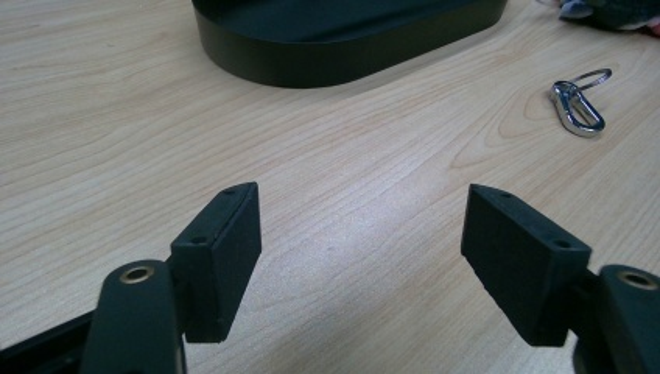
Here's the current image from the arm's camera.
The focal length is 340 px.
point <206, 218> or point <293, 44> in front:
Point <206, 218>.
point <502, 159> depth:
19.0 centimeters.
proximity winner point <427, 349> vs point <120, 214>:
Point <427, 349>.
range to point <21, 17>:
26.2 centimeters.
point <45, 22> distance to camera:
25.9 centimeters.
point-to-point distance point <206, 218>–point <427, 349>:
9.6 centimeters.
